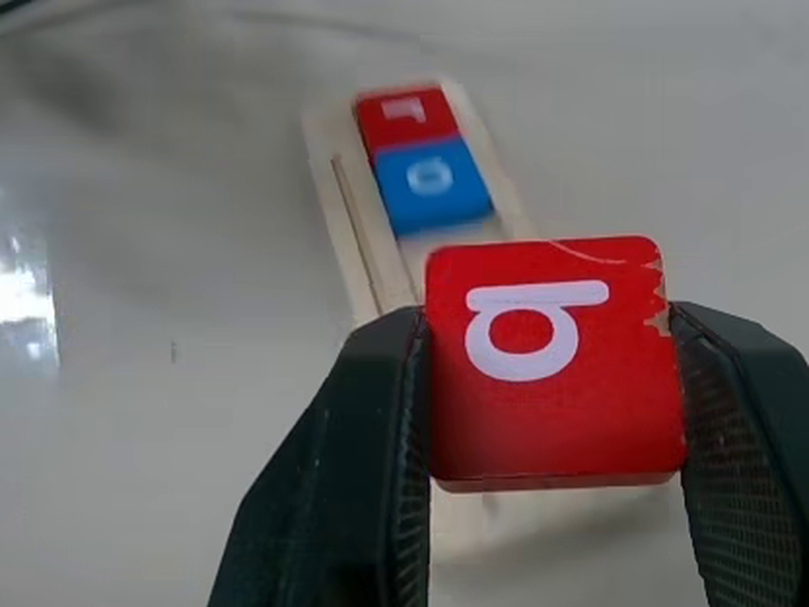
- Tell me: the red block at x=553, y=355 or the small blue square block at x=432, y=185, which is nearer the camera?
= red block
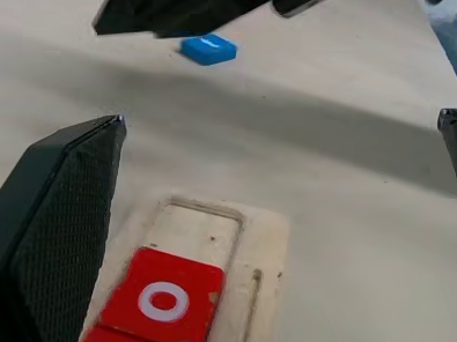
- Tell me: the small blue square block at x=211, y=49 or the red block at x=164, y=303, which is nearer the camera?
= red block
